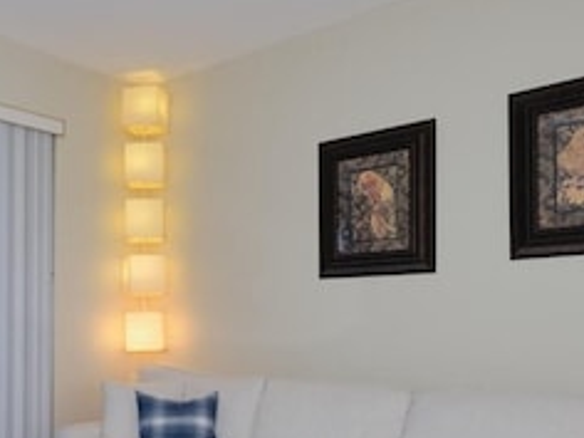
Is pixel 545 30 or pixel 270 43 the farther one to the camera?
pixel 270 43

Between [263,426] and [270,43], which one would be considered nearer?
[263,426]

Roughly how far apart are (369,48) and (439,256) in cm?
109

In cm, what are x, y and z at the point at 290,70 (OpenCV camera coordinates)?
(-5, -77, 405)

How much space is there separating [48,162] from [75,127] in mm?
299

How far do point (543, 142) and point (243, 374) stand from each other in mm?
1866

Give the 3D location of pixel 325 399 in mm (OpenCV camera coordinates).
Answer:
(138, 831, 3262)

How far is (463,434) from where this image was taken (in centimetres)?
283

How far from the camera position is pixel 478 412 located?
9.43 feet

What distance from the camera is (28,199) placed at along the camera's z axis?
12.6ft

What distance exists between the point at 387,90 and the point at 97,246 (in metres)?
1.85

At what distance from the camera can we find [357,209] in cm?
372

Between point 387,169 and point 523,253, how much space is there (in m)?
0.76

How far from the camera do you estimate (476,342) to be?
334 cm

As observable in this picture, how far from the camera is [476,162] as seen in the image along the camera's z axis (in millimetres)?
3438

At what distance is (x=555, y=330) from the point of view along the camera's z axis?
3.16 m

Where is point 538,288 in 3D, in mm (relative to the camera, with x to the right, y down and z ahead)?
(989, 315, 3227)

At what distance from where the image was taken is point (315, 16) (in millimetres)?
3819

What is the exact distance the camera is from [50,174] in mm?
4013

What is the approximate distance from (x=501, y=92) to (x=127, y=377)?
2.62m
